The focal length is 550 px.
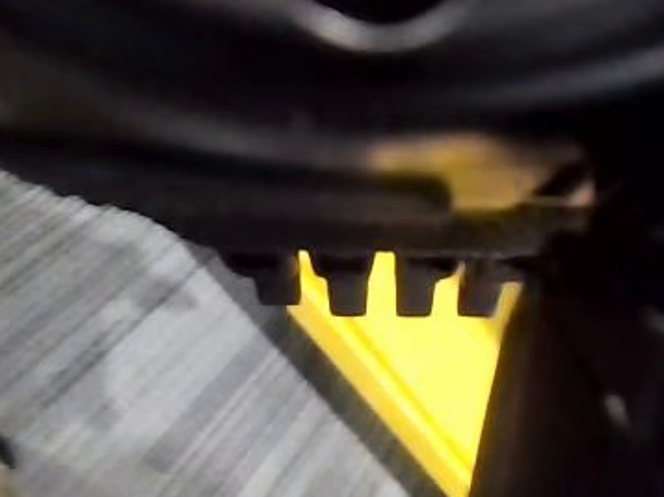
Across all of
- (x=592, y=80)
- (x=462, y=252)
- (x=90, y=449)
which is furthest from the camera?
(x=90, y=449)

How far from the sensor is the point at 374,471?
29.59 inches

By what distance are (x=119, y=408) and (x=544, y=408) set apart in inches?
24.39

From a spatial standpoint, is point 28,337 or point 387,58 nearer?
point 387,58

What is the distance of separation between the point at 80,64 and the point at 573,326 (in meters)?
0.050

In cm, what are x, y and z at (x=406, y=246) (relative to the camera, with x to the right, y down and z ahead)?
(1.0, 0.0, 7.5)

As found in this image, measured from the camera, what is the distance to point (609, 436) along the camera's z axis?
4.5 centimetres

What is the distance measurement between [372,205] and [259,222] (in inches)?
0.61

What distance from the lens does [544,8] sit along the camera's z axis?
4.9 cm

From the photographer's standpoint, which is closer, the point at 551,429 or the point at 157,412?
the point at 551,429

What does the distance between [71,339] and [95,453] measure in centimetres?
12.0

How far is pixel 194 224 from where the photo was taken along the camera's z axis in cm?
7.2

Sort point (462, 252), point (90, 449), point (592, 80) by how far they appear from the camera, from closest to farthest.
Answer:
point (592, 80) < point (462, 252) < point (90, 449)

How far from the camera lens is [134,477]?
23.12 inches

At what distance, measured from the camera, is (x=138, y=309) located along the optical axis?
639 mm

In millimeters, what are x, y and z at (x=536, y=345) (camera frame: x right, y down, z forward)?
(22, 10, 58)

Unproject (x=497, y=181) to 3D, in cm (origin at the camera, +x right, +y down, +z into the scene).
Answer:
(1.7, -0.7, 5.8)

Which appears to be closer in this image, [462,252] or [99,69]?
[99,69]

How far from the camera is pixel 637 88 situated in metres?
0.049

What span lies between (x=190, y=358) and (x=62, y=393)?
13.3 cm

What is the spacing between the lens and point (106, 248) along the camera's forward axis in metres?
0.641

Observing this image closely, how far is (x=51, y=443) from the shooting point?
1.839 ft

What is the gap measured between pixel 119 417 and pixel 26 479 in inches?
3.89
